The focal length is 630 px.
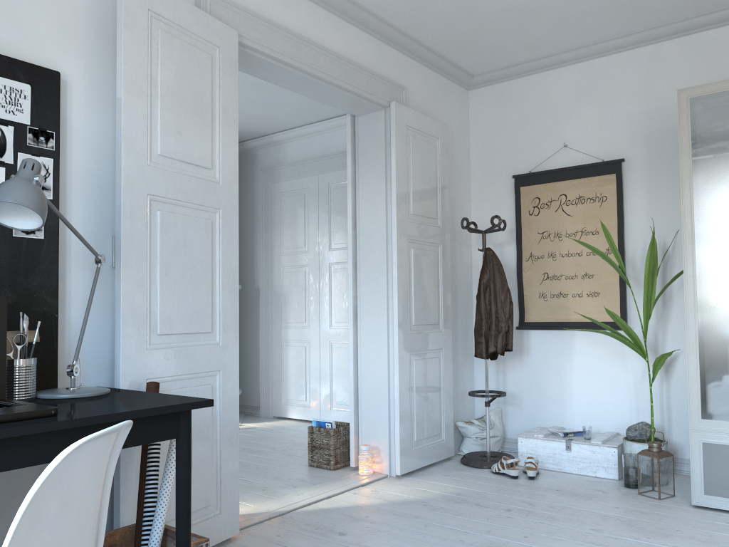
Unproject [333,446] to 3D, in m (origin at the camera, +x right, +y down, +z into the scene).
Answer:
(-0.20, 1.05, 4.10)

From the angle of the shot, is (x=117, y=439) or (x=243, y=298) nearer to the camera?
(x=117, y=439)

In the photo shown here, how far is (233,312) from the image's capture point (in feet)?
9.45

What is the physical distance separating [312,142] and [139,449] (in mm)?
4206

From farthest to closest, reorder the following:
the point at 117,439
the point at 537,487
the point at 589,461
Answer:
the point at 589,461 > the point at 537,487 > the point at 117,439

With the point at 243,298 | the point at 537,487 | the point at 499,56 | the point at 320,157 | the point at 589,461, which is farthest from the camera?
the point at 243,298

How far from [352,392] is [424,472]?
26.9 inches

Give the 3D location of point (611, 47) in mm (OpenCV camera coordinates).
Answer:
(1653, -1588, 4218)

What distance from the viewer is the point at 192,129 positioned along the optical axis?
269 centimetres

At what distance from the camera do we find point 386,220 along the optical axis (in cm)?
401

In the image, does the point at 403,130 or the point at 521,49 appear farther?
the point at 521,49

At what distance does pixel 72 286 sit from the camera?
7.78ft

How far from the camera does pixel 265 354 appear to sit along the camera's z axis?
6.30 m

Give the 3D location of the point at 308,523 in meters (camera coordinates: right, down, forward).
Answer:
(-0.27, 1.16, 3.07)

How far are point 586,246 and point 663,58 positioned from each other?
1.49 m

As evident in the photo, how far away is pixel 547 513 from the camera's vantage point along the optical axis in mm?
3176

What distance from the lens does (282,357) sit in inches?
243

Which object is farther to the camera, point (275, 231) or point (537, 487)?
point (275, 231)

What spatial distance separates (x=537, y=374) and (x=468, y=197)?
1.44m

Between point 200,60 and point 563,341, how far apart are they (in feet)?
9.92

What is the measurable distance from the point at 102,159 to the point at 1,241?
0.54 meters

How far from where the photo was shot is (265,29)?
3172 mm

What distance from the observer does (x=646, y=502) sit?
131 inches
